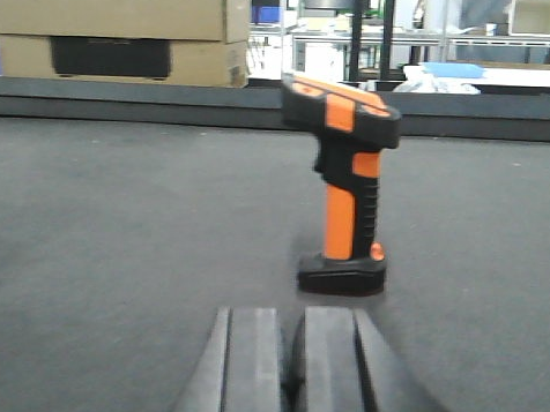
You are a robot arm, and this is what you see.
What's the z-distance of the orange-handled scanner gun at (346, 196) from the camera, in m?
0.473 metres

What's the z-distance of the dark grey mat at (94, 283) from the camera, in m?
0.518 metres

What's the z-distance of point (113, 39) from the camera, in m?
1.154 metres

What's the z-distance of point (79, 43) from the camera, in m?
1.164 metres

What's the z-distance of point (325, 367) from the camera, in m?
0.094 metres

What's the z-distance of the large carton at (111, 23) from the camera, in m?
1.135 metres

